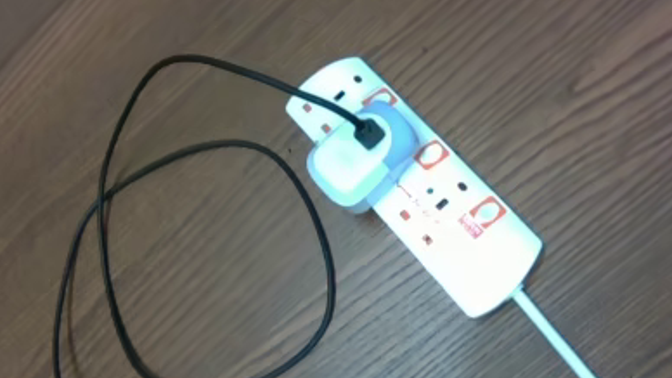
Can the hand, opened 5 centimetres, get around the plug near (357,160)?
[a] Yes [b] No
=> b
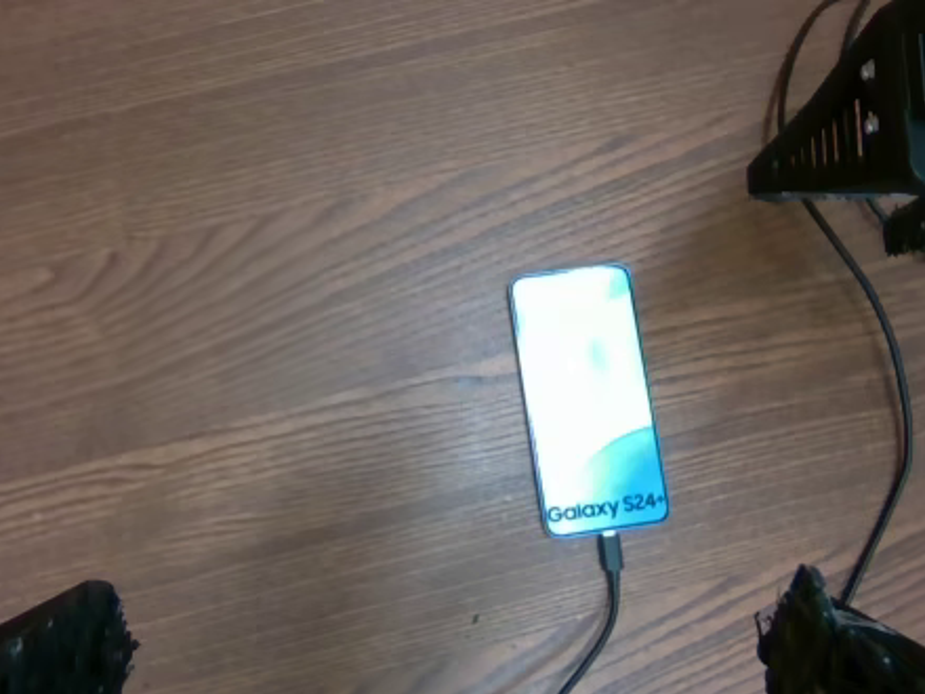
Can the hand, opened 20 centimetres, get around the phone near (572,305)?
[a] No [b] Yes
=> b
